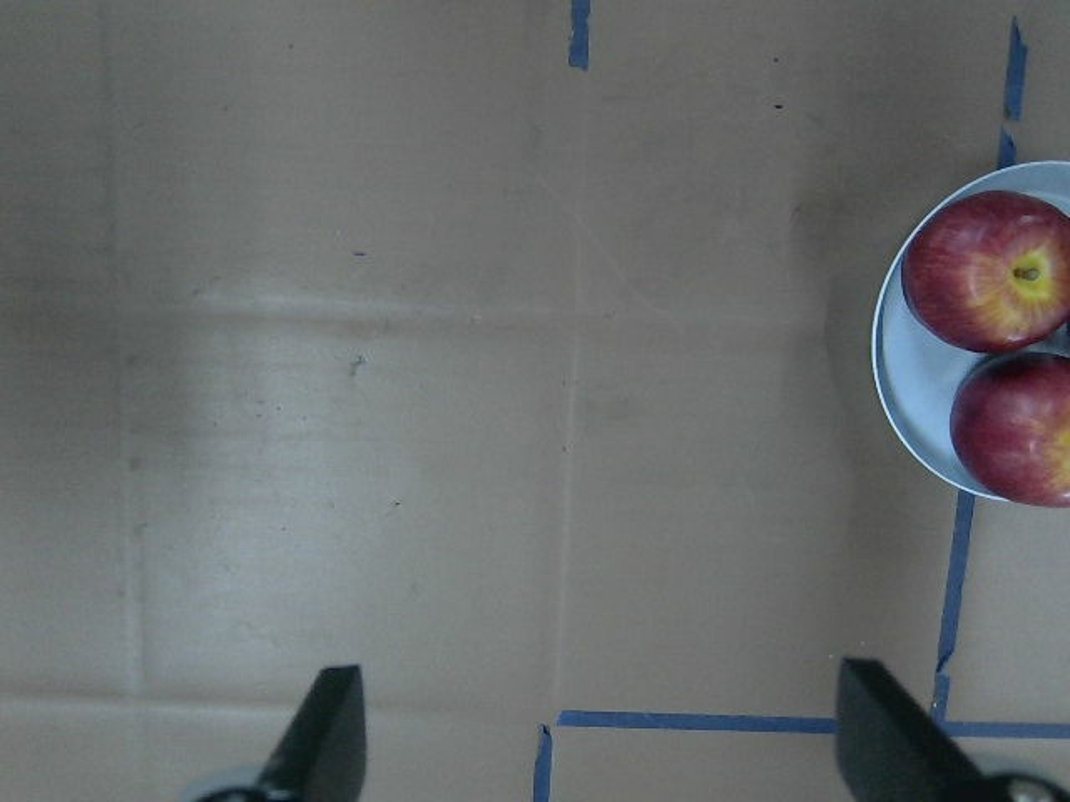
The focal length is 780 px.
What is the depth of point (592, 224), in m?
0.422
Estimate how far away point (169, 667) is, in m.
0.456
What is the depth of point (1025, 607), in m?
0.457
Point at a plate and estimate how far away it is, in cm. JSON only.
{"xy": [920, 371], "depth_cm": 42.8}
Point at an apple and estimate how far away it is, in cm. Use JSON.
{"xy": [987, 268], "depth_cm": 36.0}
